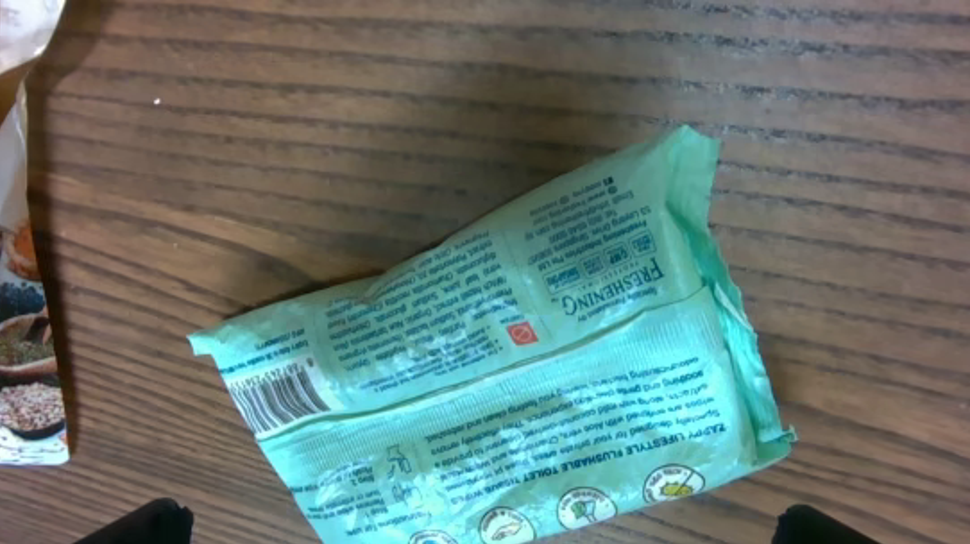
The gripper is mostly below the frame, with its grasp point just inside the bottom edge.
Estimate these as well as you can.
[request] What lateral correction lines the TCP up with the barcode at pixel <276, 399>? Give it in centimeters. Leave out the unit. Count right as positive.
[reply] -5.0
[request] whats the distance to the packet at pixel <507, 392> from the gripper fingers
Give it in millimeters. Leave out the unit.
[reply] 34
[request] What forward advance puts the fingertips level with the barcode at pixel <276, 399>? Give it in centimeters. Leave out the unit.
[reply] 4.0
